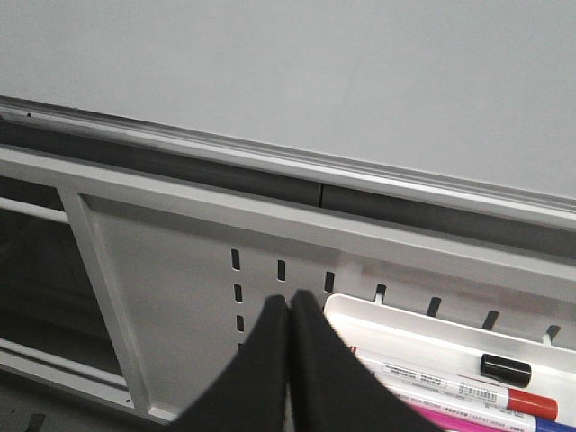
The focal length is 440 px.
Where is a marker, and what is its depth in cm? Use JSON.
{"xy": [456, 386], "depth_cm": 31.2}
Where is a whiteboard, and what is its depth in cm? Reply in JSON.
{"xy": [454, 89], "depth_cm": 23.2}
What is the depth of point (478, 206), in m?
0.264
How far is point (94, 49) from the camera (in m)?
0.280
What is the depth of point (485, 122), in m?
0.237
